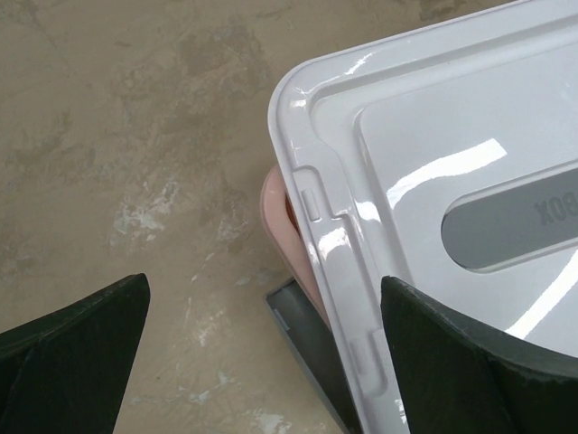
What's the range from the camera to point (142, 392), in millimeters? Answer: 324
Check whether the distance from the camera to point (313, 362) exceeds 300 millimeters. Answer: No
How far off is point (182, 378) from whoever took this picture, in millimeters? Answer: 327
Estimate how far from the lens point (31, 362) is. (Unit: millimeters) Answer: 77
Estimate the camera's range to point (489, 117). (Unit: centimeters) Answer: 19.9
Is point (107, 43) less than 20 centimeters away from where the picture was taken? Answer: No
